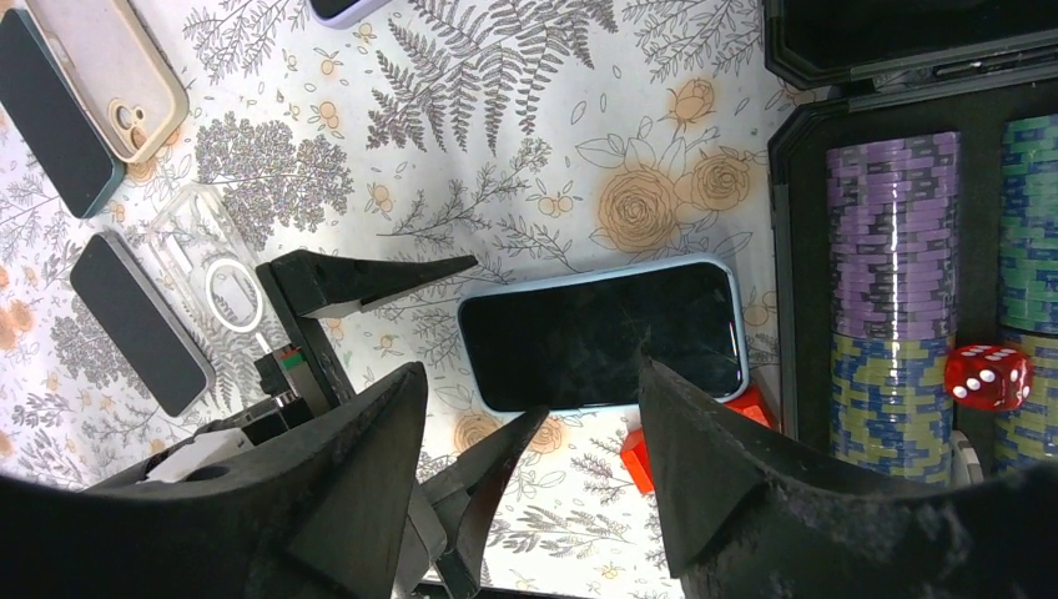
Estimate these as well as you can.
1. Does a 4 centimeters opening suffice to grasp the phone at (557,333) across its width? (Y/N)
N
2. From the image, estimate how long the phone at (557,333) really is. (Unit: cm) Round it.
At full length, the phone at (557,333) measures close to 15 centimeters.
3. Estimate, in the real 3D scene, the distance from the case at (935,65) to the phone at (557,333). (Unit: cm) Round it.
The actual distance between the case at (935,65) and the phone at (557,333) is close to 19 centimeters.
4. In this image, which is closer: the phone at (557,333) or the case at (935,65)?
In the depth comparison of the phone at (557,333) and the case at (935,65), the closer one is the case.
